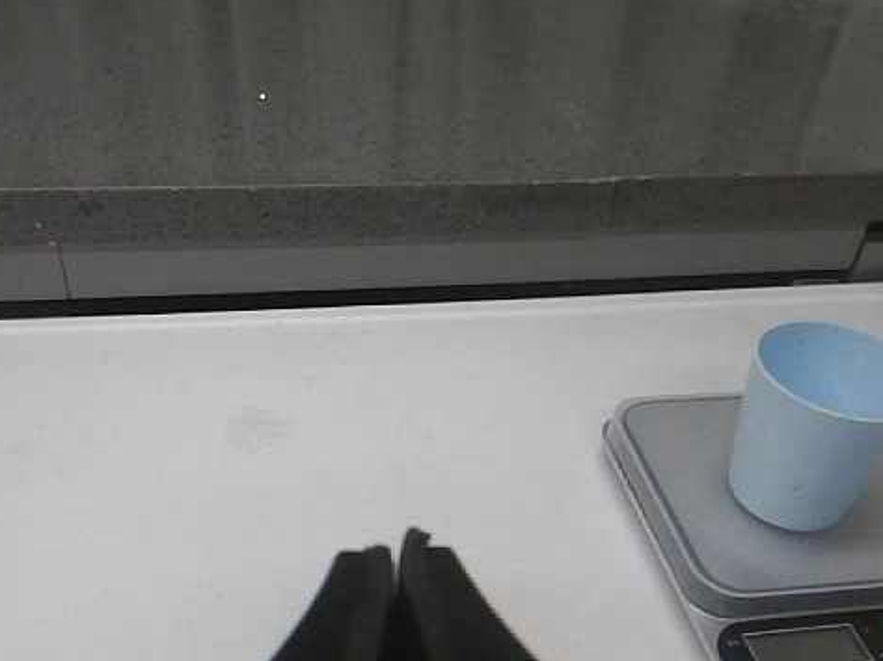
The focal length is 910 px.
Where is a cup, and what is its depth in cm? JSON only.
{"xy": [835, 391], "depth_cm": 45.0}
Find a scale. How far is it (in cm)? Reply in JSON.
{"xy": [844, 634], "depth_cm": 42.4}
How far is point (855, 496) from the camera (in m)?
0.438
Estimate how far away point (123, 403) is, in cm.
56.1
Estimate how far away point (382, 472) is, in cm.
52.3
